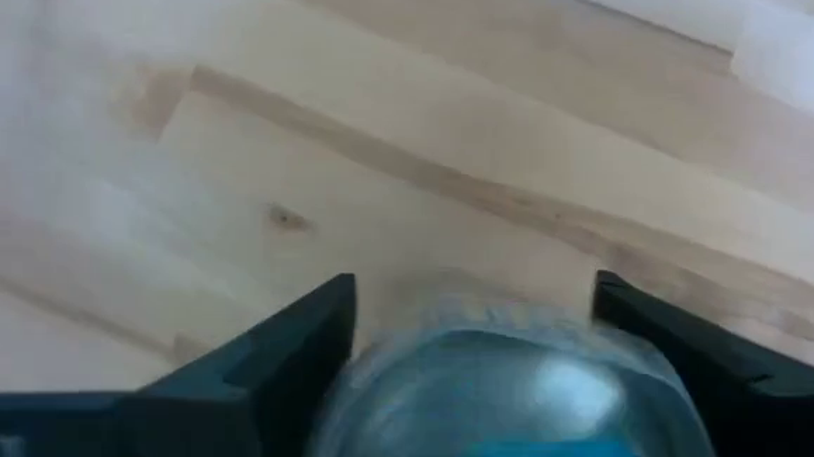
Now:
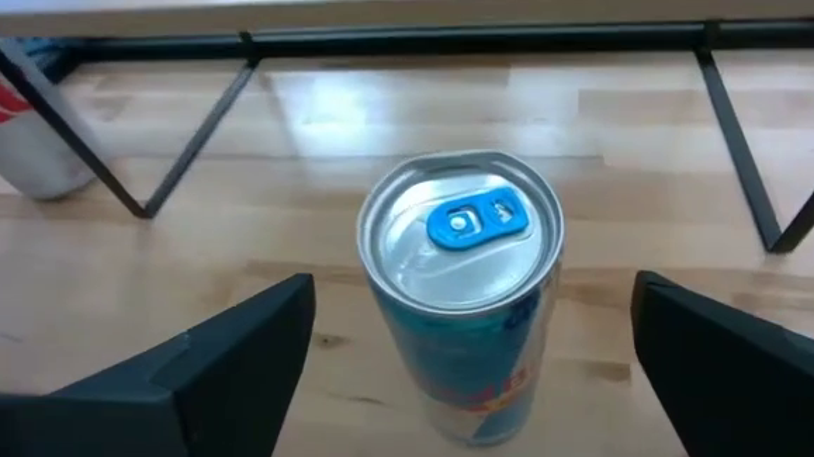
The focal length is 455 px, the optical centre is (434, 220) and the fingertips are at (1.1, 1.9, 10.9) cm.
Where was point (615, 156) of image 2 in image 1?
[749, 61]
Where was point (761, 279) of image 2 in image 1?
out of view
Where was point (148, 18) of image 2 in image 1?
out of view
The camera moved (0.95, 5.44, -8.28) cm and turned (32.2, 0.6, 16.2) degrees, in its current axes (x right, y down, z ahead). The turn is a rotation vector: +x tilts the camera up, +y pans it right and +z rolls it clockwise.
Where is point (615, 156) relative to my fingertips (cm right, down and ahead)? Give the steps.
In image 1: (749, 61)
Lens distortion: small
Without the rotation = (749, 61) rotated by (-32.2, -0.6, -16.2) degrees = (701, 246)
Parallax in y = 246 − 156 = 90 px
Pixels from centre = 246 − 220 = 26 px
Depth = (focal length × move down − pixels from centre × move ahead) ÷ parallax = (455 × 5.44 − 26 × (-8.28)) ÷ 90 = (2475.2 − (-215.28)) ÷ 90 = 2690.48 ÷ 90 = 29.9 cm
Right of the camera = (x − centre x) × depth ÷ focal length = (615 − 434) × 29.9 ÷ 455 = 11.9 cm
Down from the camera = (y − centre y) × depth ÷ focal length = (156 − 220) × 29.9 ÷ 455 = -4.2 cm
From the fingertips = (right, down, depth) − fingertips = (11.9, -4.2, 29.9) − (1.1, 1.9, 10.9) = (10.8, -6.1, 19.0) cm
Between the fingers? no
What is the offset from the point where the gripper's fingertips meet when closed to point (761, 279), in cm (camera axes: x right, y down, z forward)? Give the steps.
In image 1: out of view, so can't triangulate
Depth by eye ≈ 23.9 cm
Right of the camera ≈ 17.4 cm
Down from the camera ≈ 3.1 cm
From the fingertips = (right, down, depth) − fingertips = (17.4, 3.1, 23.9) − (1.1, 1.9, 10.9) = (16.3, 1.2, 13.0) cm
Between the fingers? no
